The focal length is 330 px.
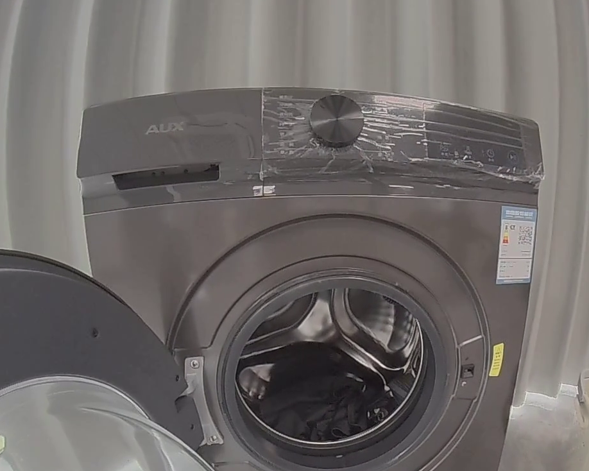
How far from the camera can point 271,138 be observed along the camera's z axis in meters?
0.37

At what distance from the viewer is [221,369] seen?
396 mm

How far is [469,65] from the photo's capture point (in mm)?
836

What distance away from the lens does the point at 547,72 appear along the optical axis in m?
0.83

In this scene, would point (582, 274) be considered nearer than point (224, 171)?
No

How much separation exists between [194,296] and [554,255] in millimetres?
1117

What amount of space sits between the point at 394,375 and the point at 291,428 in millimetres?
291

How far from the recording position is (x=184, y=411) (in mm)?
343

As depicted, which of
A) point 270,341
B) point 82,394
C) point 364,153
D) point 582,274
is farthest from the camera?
point 582,274

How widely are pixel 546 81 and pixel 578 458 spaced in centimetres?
106.2

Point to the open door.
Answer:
(18,448)

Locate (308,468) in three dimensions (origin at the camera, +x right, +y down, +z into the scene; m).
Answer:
(0.007, 0.339, 0.416)

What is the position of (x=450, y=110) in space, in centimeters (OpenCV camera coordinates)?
(18.4, -16.4, 38.7)

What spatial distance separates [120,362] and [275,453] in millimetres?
282

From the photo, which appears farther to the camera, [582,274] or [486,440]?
[582,274]

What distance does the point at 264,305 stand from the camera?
0.39 metres

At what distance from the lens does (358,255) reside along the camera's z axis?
0.40 m

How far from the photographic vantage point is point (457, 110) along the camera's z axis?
0.39m
